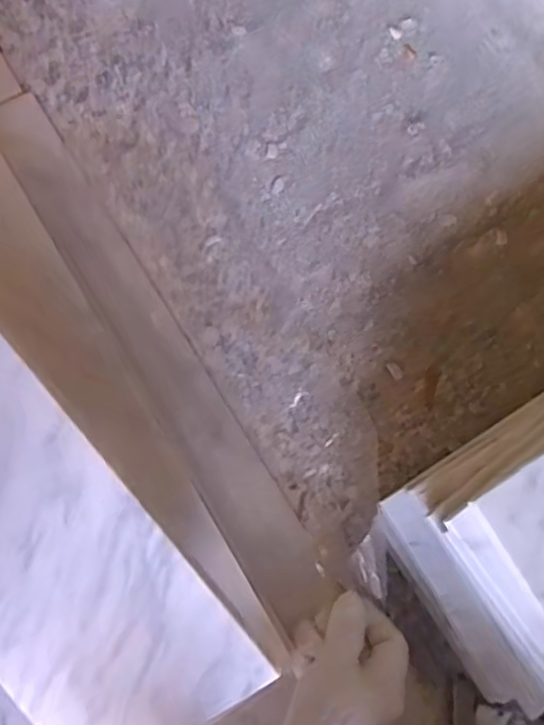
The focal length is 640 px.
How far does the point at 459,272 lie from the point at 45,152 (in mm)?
383

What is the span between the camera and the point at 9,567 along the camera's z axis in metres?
0.379

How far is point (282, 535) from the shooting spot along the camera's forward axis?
0.494 metres

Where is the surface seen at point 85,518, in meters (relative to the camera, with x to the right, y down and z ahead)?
(-0.107, 0.087, 0.367)

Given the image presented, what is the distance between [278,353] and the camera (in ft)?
1.790

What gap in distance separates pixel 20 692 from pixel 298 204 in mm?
427

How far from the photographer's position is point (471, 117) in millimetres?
612

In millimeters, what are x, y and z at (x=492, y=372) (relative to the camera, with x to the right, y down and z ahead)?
(192, 6, 566)

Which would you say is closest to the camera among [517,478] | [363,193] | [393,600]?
[517,478]

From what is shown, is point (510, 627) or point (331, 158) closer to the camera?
point (510, 627)

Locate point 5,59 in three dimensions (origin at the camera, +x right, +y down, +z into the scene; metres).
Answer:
(-0.243, -0.277, 0.561)

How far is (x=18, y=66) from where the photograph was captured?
565 mm

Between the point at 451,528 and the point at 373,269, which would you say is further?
the point at 373,269

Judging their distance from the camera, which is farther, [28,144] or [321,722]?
[28,144]

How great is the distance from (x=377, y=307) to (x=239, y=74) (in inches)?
10.16

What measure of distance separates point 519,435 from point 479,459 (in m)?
0.031

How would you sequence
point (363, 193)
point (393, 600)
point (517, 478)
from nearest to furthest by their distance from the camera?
point (517, 478) < point (393, 600) < point (363, 193)

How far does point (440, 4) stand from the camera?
0.631 metres

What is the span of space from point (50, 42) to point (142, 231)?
20.9 cm

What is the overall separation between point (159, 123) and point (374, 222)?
0.217 meters

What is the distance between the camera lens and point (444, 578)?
45.5 centimetres

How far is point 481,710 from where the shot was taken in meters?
0.508

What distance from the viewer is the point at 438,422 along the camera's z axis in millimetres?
554
